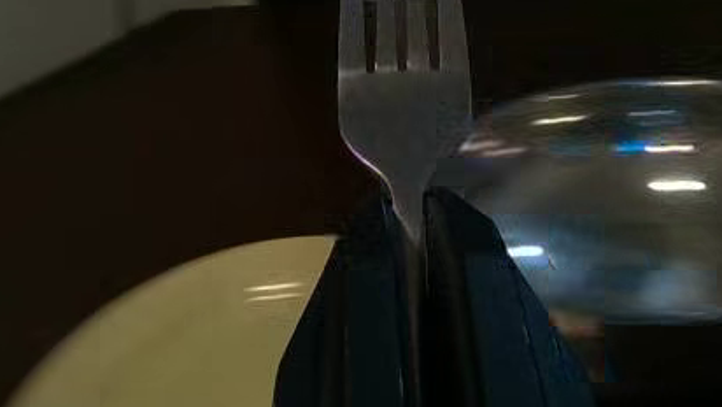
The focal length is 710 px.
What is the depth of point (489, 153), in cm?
31.9
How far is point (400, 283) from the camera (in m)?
0.080
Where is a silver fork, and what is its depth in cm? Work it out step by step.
Pixel: (403, 113)
Edges: (339, 111), (470, 111)
Size in pixels = 470 - 339 = 131 px
Physical size: about 2.1 cm
Distance = focal length * physical size / size in pixels = 710 * 2.1 / 131 = 11.4 cm
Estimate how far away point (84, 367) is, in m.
0.324
